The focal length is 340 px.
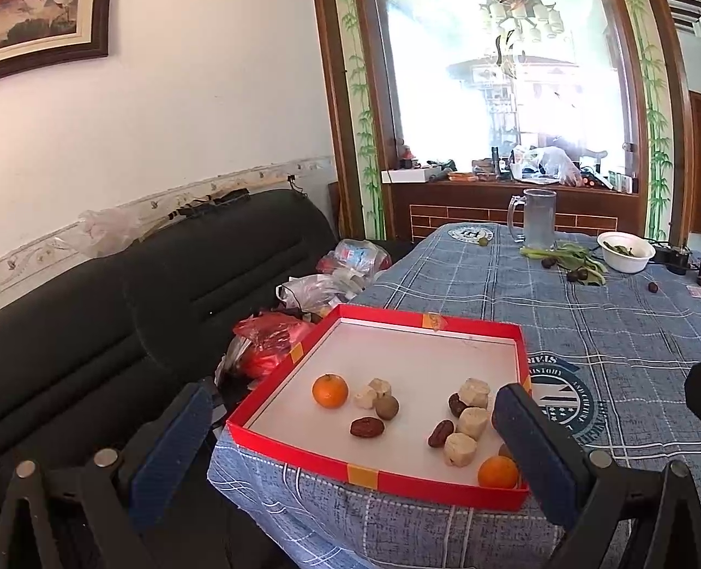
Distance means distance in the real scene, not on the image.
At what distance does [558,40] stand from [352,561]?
1895 millimetres

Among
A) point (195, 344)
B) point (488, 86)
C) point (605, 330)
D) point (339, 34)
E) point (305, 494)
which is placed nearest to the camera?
point (305, 494)

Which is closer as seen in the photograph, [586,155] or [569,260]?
[569,260]

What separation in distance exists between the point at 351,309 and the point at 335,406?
0.618 ft

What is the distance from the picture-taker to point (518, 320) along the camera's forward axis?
0.46 m

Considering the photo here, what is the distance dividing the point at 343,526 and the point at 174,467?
221 millimetres

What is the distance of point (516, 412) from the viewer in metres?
0.09

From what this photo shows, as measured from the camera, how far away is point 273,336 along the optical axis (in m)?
0.89

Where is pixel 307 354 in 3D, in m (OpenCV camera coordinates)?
(-0.053, 0.087, 0.409)

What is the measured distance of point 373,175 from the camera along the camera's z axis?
1.73 metres

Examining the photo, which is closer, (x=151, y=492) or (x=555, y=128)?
(x=151, y=492)

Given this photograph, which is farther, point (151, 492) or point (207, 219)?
point (207, 219)

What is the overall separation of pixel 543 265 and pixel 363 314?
430mm

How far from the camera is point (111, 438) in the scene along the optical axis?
64.0 cm

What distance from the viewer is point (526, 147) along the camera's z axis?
129.6 cm

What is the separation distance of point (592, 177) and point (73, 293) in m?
1.92

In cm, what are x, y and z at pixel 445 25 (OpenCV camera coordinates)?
(46.0, -126.8, 123.2)

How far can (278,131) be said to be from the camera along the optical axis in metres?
1.55

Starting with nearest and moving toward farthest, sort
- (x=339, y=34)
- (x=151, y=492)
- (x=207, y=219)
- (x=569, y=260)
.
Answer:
1. (x=151, y=492)
2. (x=569, y=260)
3. (x=207, y=219)
4. (x=339, y=34)

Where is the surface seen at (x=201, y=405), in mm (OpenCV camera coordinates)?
(-48, 38, 95)

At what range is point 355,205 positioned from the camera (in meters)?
1.81

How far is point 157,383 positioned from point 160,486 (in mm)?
894

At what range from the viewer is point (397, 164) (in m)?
1.61
